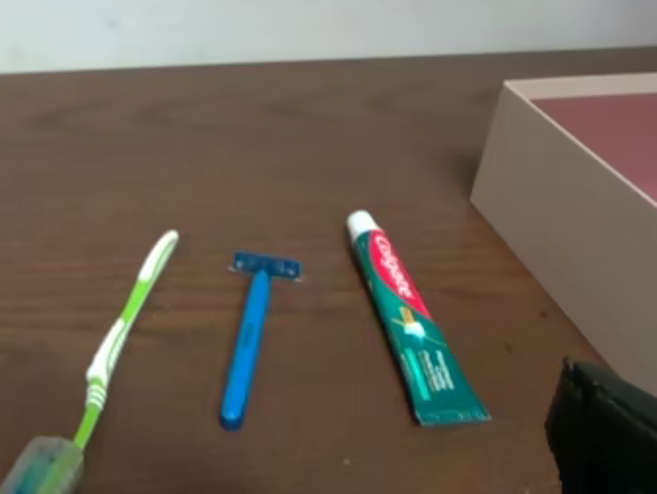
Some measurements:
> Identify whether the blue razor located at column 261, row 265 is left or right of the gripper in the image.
right
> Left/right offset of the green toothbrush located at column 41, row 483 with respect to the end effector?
left: 76 mm
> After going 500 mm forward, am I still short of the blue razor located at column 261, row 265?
no
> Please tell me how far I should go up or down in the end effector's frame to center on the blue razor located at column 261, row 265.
down: 135 mm
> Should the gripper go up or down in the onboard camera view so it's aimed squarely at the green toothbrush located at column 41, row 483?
down
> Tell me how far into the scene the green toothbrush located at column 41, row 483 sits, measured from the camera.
243 mm
